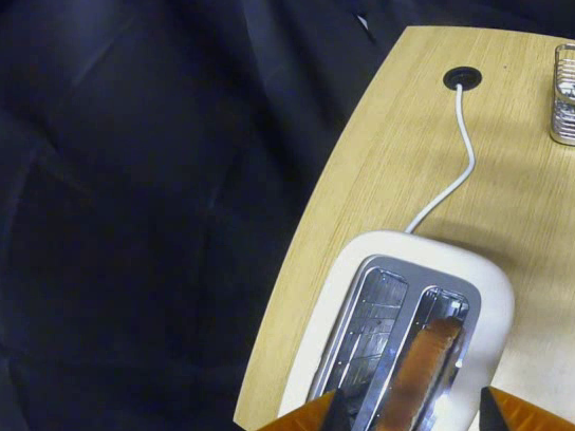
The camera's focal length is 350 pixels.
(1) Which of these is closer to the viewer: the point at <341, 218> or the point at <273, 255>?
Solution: the point at <341, 218>
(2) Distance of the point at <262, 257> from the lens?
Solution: approx. 81.2 cm
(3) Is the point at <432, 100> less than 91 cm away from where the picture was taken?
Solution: yes
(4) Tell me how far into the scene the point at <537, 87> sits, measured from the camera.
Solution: approx. 36.1 cm
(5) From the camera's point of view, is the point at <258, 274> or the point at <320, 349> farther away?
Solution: the point at <258, 274>
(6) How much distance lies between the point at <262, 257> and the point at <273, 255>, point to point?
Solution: approx. 3.6 cm
